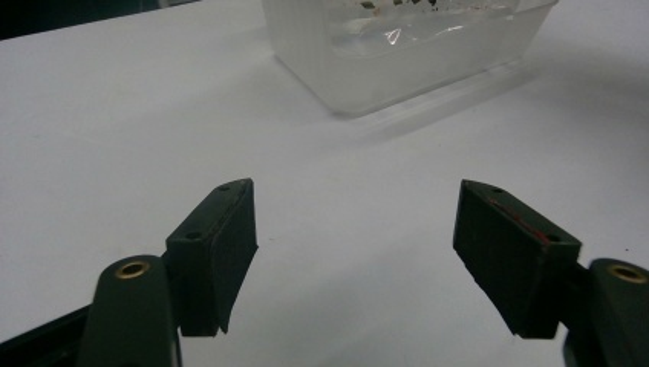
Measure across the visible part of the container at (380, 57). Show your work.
True size: about 21.7 cm
Edge pixels: (279, 57), (519, 57)
Apparent size = 519 - 279 = 240 px
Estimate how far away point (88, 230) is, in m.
0.176
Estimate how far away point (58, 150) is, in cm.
21.6
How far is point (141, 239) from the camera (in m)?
0.173
